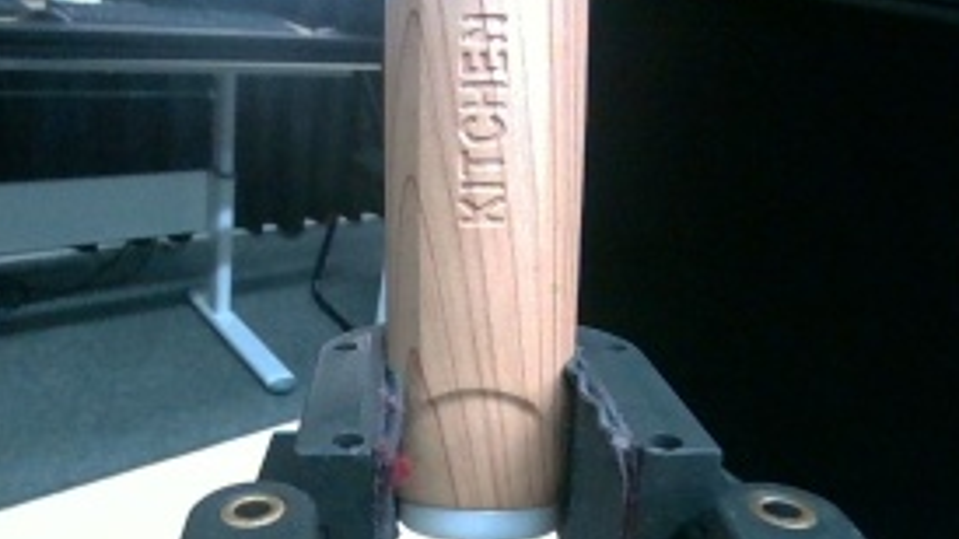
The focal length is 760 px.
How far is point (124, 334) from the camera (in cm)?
185.2
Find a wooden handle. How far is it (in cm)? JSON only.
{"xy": [488, 5], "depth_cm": 8.6}
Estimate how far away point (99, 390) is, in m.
1.643
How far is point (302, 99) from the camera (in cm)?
226.8
